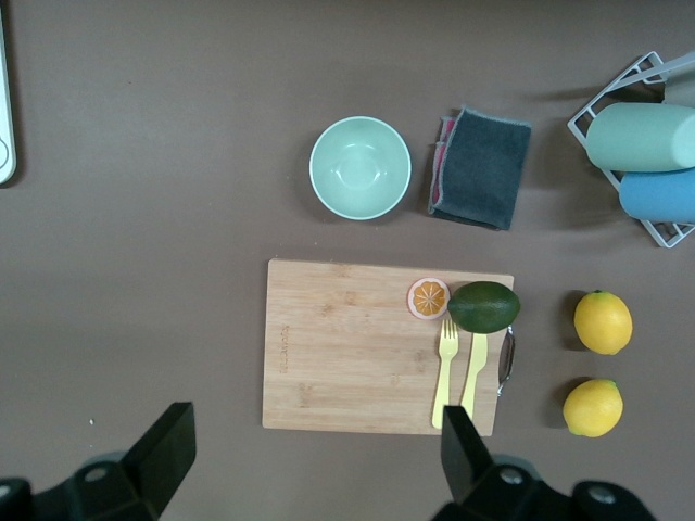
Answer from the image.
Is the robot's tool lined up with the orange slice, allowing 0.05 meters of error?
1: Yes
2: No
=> 2: No
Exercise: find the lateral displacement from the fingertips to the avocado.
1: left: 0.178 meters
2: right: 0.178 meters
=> 2: right: 0.178 meters
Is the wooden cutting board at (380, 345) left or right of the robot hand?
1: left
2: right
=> 2: right
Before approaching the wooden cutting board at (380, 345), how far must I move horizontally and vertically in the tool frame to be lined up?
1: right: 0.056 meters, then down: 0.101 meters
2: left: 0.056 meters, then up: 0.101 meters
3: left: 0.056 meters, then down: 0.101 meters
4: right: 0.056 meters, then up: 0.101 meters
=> 1: right: 0.056 meters, then down: 0.101 meters
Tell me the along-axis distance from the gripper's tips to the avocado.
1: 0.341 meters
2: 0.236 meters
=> 1: 0.341 meters
